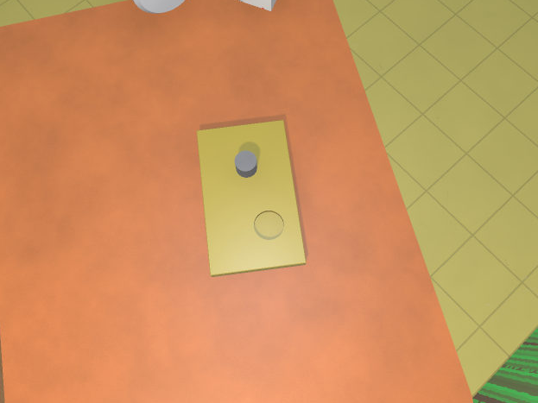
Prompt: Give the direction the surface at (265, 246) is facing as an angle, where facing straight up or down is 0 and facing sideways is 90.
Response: 0 deg

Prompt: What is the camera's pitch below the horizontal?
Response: 74 deg

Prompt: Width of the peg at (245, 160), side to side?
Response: 1.8 cm

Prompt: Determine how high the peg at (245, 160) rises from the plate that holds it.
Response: 1.5 cm

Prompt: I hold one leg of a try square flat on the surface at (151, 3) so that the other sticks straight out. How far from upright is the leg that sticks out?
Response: 90 deg

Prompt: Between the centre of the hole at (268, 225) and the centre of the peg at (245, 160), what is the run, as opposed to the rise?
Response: 5.2 cm

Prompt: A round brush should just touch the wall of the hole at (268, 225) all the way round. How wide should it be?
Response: 2.4 cm

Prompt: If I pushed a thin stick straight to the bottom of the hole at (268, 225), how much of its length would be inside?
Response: 0.4 cm

